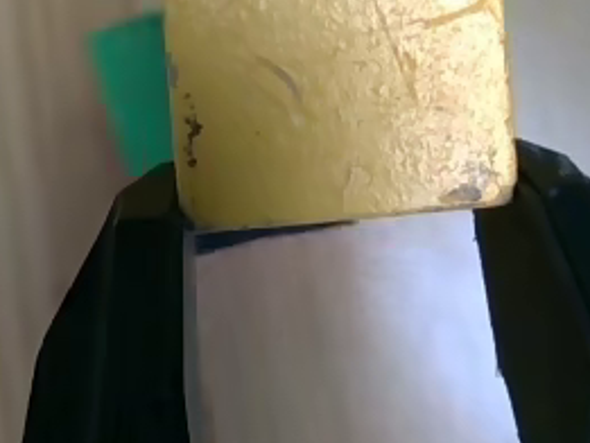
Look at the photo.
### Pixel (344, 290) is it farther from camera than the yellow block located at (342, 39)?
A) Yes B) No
A) Yes

